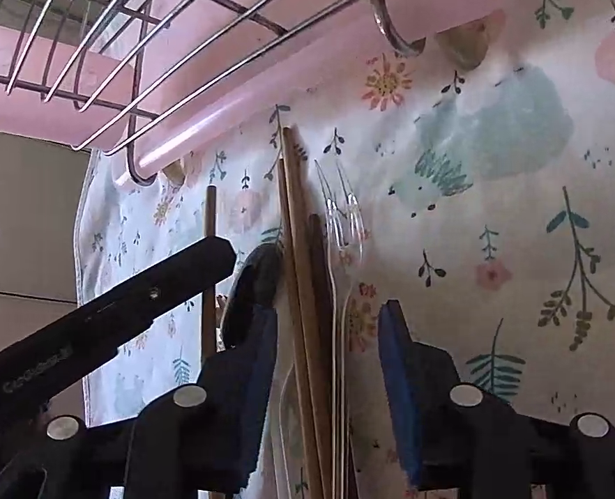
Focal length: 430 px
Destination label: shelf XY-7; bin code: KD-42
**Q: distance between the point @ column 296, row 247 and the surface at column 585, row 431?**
In the real scene, the point @ column 296, row 247 and the surface at column 585, row 431 are separated by 12.3 cm, point to point.

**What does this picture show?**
A black robotic gripper is positioned over wooden sticks and a clear fork on a patterned cloth, near a metal wire rack.

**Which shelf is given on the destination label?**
Shelf XY-7

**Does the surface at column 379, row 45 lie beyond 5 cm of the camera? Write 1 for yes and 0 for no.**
1

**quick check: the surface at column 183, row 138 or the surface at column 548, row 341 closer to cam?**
The surface at column 183, row 138 and the surface at column 548, row 341 differ in depth, and the closer of them is the surface at column 548, row 341.

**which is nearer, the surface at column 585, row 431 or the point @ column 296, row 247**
Of the surface at column 585, row 431 and the point @ column 296, row 247, nearest the camera position is the surface at column 585, row 431.

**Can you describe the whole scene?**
Several wooden sticks that look like chopsticks, a clear fork and a dark utensil lie on a pale cloth printed with flowers, leaves and a hedgehog. Part of a metal wire rack and something pink are at the top. Black gripper fingers with blue inner faces reach in from the bottom, and a black bar extends in from the left.

